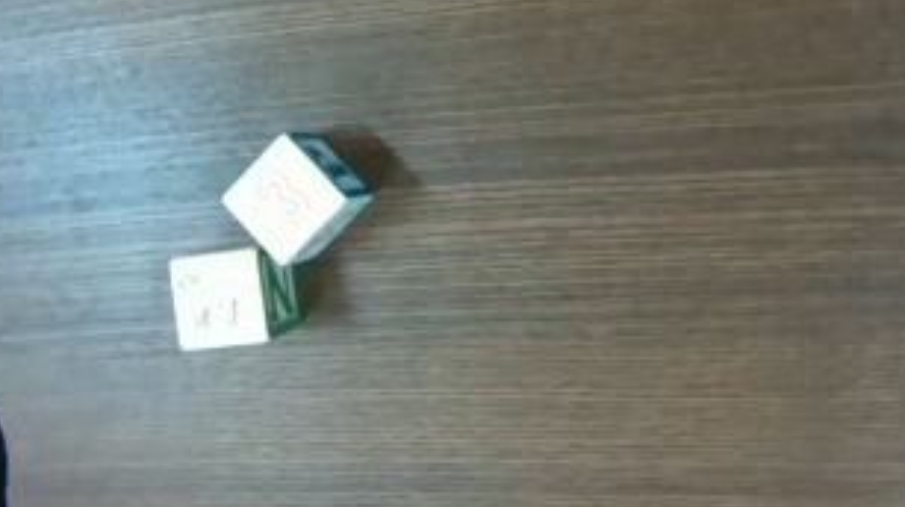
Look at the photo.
Operator: Looking at the picture, what's the actual width of the green-and-white cube seen at (234, 293) (cm)? Round it.
Robot: approx. 4 centimetres
Operator: distance from camera to the green-and-white cube seen at (234, 293) (cm)? Round it.
Robot: approx. 30 centimetres
